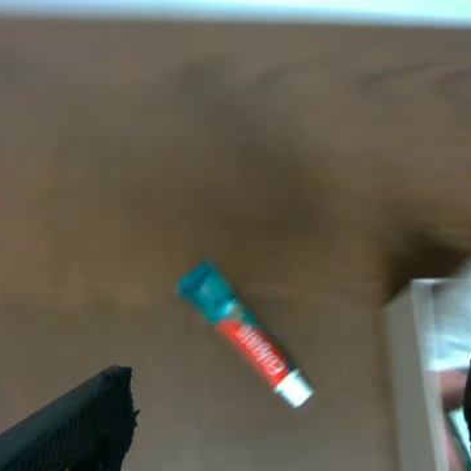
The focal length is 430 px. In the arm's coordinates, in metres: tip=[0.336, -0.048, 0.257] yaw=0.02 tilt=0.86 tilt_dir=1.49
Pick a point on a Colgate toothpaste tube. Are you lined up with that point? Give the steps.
Colgate toothpaste tube: pixel (204, 288)
Where the gripper would land if lowered vertically: (249, 405)
Gap right in the image ~ -0.042 m
Gap up in the image ~ 0.093 m
Image right, in the arm's axes = (cos(yaw), sin(yaw)) = (cos(0.02), sin(0.02)) = (1.000, 0.020)
Image up, in the arm's axes = (-sin(yaw), cos(yaw)) = (-0.020, 1.000)
Move = gap right * image right + gap up * image up = -0.042 * (1.000, 0.020) + 0.093 * (-0.020, 1.000) = (-0.044, 0.092) m
Goal = tip + move = (0.336, -0.048) + (-0.044, 0.092) = (0.292, 0.044) m
Distance to move = sqrt((-0.044)**2 + 0.092**2) = 0.102 m
Lined up (within 0.02 m)? 0.102 >= 0.02, so no
